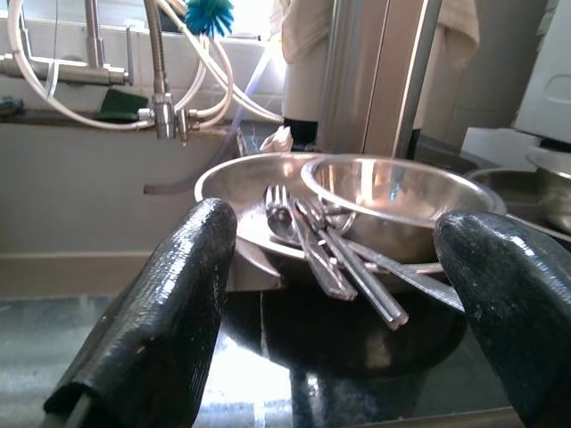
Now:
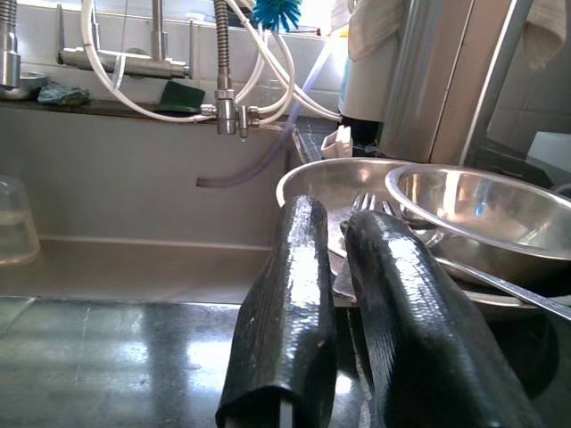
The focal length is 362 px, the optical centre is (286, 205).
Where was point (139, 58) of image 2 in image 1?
[74, 65]
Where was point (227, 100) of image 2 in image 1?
[164, 104]
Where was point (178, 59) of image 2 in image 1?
[116, 65]
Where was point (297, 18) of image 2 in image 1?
[230, 23]
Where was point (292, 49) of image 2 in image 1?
[231, 54]
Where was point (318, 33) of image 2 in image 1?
[258, 39]
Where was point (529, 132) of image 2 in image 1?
[463, 129]
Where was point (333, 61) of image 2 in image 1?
[273, 66]
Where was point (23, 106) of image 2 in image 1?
out of view
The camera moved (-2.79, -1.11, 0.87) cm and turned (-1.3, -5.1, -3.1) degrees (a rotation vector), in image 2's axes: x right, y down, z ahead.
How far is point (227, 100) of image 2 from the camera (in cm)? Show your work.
In image 1: (164, 104)
Lens distortion: small
Corrected for the turn = (164, 104) rotated by (1.3, 5.1, 3.1) degrees = (204, 92)
Parallax in x = 204 - 227 = -23 px
Pixels from centre = 204 - 286 = -82 px
Depth = (focal length · move right - pixels from centre · move ahead) / parallax = (362 · (-2.79) - (-82) · 0.87) / (-23) = (-1009.98 - (-71.34)) / (-23) = -938.64 / (-23) = 40.8 cm
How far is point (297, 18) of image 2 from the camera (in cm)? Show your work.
In image 1: (230, 23)
Lens distortion: small
Corrected for the turn = (230, 23) rotated by (1.3, 5.1, 3.1) degrees = (272, 12)
Parallax in x = 272 - 297 = -25 px
Pixels from centre = 272 - 286 = -14 px
Depth = (focal length · move right - pixels from centre · move ahead) / parallax = (362 · (-2.79) - (-14) · 0.87) / (-25) = (-1009.98 - (-12.18)) / (-25) = -997.8 / (-25) = 39.9 cm
